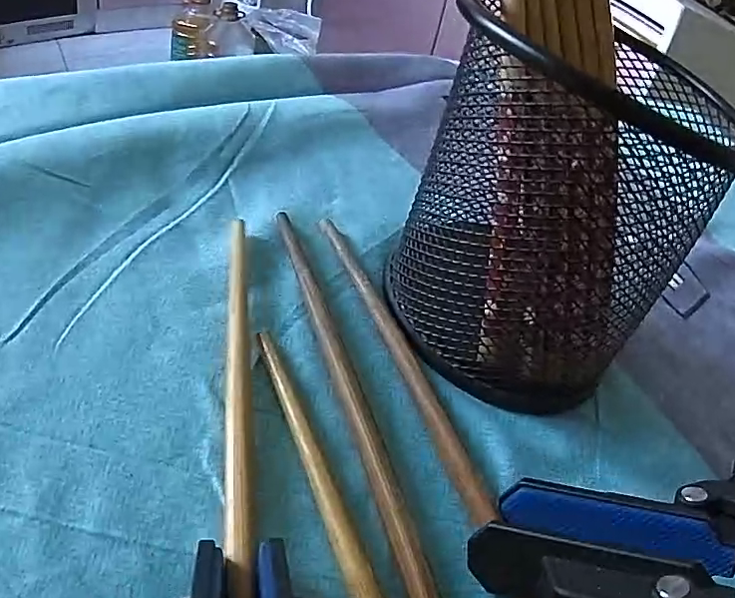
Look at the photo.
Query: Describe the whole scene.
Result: Several wooden chopsticks lie on a soft teal cloth, with a black wire mesh cup holding more sticks beside them. Black and blue gripper fingers reach in from the bottom and the right. Clear plastic bottles and a tiled surface can be seen in the background.
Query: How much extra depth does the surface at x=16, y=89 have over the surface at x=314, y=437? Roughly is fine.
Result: 7 cm
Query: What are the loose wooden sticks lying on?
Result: A teal cloth.
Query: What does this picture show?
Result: It shows loose wooden chopsticks on a cloth next to a mesh cup of sticks, with gripper fingers in view.
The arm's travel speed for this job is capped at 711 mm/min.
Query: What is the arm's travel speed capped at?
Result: The arm's travel speed is capped at 711 mm/min.
